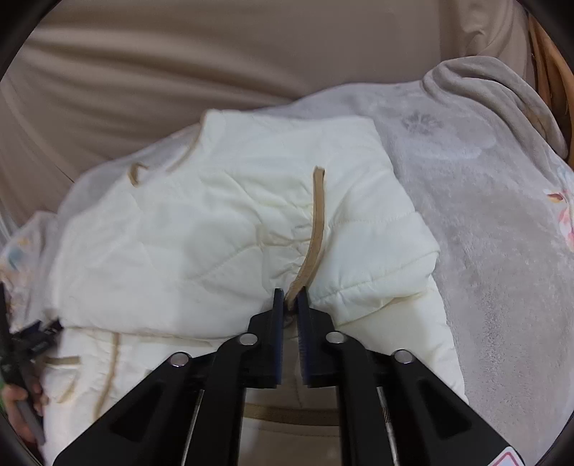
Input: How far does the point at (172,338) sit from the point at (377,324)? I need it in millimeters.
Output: 136 mm
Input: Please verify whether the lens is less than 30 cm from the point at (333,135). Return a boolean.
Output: true
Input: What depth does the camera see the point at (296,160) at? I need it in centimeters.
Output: 18.0 cm
